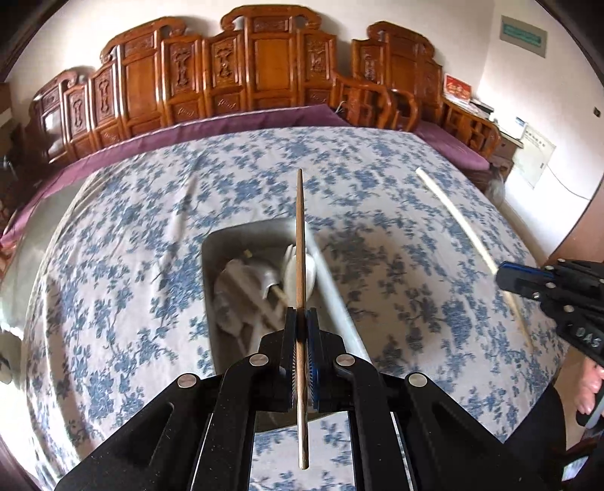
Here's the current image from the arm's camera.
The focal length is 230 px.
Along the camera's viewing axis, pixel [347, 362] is 8 cm out.
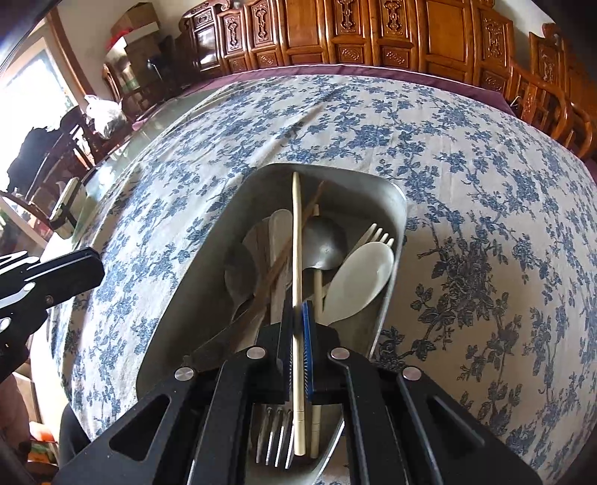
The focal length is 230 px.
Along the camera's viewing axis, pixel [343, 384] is 7 cm out.
